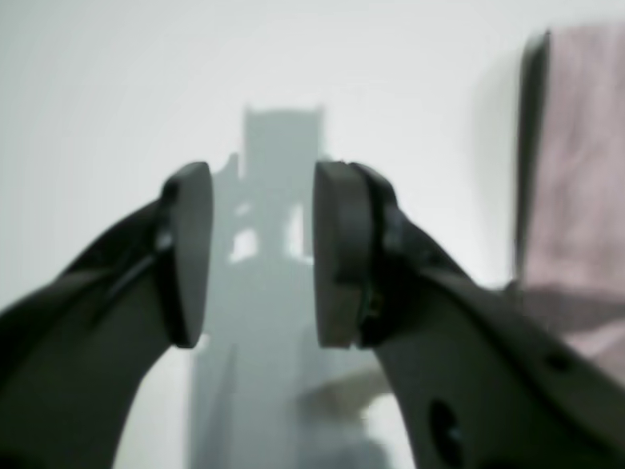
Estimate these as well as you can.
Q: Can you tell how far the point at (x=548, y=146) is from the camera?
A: 16.3 centimeters
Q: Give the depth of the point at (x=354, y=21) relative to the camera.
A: 18.5 centimeters
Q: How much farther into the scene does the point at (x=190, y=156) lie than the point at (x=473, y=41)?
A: 3.2 centimeters
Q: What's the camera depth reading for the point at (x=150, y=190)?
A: 21.0 centimeters
